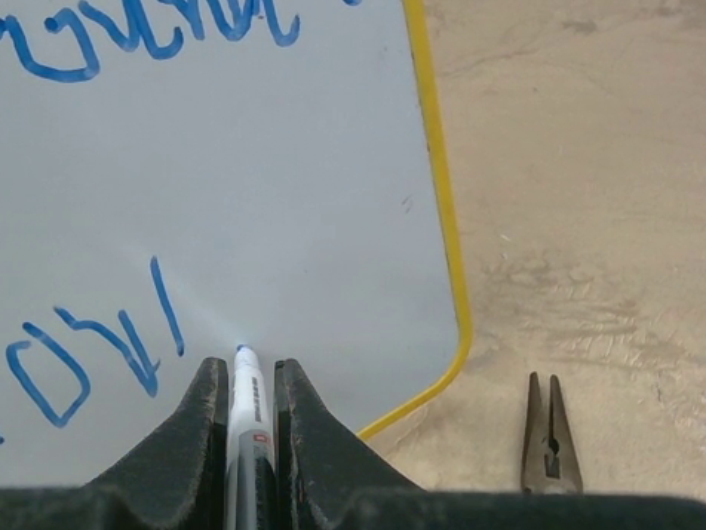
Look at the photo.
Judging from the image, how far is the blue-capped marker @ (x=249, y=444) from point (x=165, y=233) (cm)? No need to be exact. 10
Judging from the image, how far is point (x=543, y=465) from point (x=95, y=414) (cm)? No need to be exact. 18
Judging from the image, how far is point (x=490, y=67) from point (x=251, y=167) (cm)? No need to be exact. 31
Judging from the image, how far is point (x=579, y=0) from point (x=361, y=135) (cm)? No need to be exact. 36
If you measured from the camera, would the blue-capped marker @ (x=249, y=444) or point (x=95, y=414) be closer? blue-capped marker @ (x=249, y=444)
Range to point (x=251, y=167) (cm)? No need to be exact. 19
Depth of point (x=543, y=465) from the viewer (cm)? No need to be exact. 27
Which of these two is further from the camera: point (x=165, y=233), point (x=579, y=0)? point (x=579, y=0)
